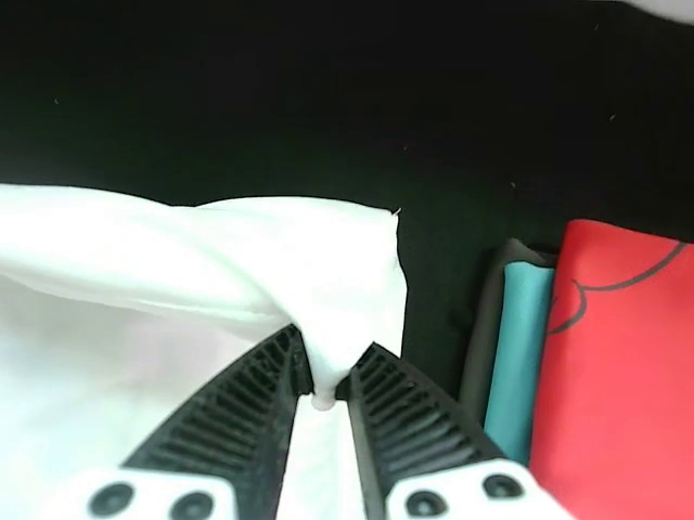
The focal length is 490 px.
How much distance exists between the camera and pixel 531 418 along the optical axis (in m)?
0.189

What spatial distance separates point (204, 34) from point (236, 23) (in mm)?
18

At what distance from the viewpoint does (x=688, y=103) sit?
0.806 feet

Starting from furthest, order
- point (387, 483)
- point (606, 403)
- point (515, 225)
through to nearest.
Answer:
point (515, 225) > point (606, 403) > point (387, 483)

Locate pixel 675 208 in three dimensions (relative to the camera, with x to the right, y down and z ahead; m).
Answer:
(0.158, -0.021, 0.235)

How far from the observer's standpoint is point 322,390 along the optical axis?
12.4cm

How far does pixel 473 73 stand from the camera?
0.249 metres

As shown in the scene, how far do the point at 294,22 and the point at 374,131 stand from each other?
7.2 cm

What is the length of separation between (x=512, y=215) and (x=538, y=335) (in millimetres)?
64

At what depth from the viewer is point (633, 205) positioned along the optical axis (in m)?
0.235

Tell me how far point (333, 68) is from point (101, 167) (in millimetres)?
124

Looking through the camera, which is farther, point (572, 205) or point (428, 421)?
point (572, 205)

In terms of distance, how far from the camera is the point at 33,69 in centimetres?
24.9

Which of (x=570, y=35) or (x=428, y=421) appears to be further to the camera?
(x=570, y=35)

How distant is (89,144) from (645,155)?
0.271m

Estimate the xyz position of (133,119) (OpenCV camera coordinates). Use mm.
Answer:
(-103, -66, 244)

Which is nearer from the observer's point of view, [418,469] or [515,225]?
[418,469]

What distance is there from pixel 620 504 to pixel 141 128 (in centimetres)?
25.0

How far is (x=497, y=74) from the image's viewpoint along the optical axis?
0.815ft

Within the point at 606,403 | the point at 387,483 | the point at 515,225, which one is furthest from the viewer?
the point at 515,225

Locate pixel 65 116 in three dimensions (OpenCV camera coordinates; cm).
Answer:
(-13.7, -6.8, 24.5)

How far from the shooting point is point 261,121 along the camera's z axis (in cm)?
24.4

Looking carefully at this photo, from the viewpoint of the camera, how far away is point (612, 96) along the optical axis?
246 mm
